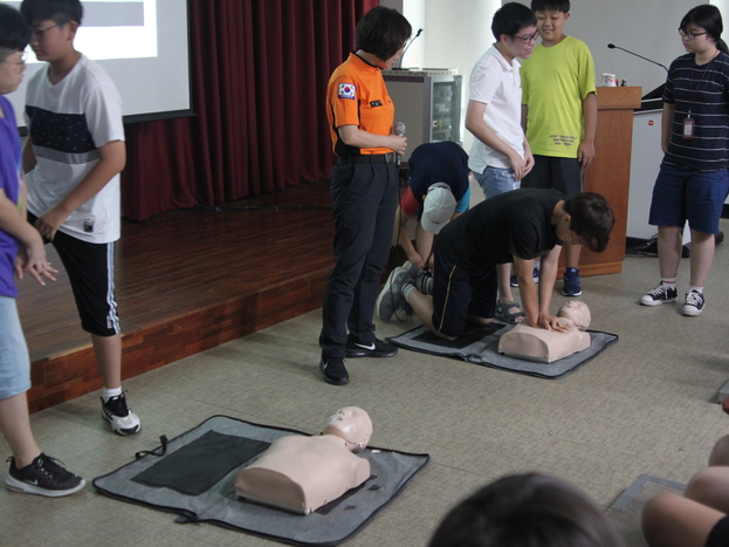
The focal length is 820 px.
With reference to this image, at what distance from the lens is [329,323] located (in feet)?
9.64

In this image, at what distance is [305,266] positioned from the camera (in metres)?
3.84

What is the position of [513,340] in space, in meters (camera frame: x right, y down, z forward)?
(0.56, 0.25, 3.12)

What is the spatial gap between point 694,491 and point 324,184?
182 inches

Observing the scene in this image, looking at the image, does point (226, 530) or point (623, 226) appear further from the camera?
point (623, 226)

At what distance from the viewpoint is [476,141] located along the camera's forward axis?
12.1 feet

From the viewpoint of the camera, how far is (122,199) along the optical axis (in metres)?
4.75

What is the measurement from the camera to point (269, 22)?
548cm

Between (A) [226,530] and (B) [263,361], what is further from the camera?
(B) [263,361]

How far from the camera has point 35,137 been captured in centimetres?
230

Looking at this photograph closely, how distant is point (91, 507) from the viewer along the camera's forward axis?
2.07 meters

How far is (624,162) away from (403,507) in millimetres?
2830

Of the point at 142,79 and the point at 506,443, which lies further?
the point at 142,79

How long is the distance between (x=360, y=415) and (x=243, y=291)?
4.08 ft

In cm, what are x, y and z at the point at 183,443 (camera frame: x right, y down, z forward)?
(-54, 50, 242)

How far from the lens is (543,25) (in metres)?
3.80

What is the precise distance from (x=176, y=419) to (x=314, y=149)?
3706mm

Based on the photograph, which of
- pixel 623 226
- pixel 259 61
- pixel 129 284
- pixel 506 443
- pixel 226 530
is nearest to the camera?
pixel 226 530

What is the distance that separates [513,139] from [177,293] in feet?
5.16

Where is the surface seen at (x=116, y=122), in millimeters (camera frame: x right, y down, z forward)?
(-676, -411, 2228)

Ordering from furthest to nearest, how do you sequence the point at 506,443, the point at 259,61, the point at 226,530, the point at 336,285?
the point at 259,61
the point at 336,285
the point at 506,443
the point at 226,530

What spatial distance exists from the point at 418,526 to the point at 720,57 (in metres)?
2.58

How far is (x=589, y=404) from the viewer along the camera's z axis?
2.76 metres
